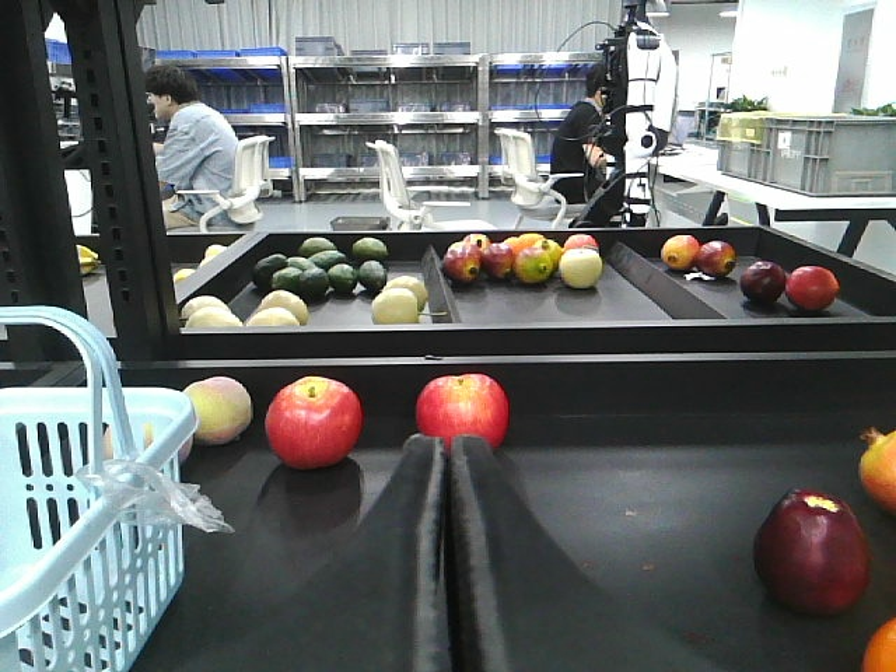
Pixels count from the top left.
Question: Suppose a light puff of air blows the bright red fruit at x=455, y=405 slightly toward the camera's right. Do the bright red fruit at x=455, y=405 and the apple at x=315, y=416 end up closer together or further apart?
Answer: Further apart.

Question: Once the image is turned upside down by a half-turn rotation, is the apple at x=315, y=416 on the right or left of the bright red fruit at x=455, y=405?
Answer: Right.

